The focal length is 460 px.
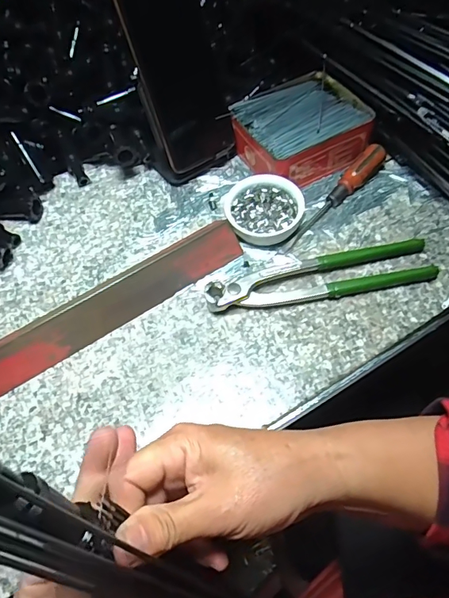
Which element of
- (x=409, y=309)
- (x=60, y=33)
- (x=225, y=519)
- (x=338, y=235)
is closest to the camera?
(x=225, y=519)

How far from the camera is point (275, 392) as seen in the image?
0.356m

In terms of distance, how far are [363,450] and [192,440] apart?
3.69 inches

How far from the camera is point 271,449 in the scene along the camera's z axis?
0.239m

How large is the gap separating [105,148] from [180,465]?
36.0 cm

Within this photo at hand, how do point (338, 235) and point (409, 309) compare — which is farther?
point (338, 235)

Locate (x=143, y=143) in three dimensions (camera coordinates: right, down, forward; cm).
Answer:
(-8.5, -16.5, 48.3)

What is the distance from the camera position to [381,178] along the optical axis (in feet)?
1.545

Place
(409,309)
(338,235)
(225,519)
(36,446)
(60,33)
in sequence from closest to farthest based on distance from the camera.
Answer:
(225,519), (36,446), (409,309), (338,235), (60,33)

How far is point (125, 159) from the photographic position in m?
0.464

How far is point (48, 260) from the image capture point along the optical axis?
1.448 feet

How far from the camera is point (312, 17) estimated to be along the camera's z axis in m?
0.456

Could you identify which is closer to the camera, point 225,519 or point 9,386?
point 225,519

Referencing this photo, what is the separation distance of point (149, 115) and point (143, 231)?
0.359ft

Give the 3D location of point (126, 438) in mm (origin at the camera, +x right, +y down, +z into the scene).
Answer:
(-61, 88, 285)

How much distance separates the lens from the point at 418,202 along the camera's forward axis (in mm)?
449

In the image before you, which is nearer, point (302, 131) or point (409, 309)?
point (409, 309)

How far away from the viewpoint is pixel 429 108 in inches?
16.43

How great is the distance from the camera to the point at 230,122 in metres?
0.469

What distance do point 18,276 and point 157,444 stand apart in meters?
0.266

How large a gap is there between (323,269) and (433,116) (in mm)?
175

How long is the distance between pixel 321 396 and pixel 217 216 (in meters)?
0.204

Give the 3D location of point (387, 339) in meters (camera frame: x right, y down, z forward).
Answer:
(0.134, 0.034, 0.375)
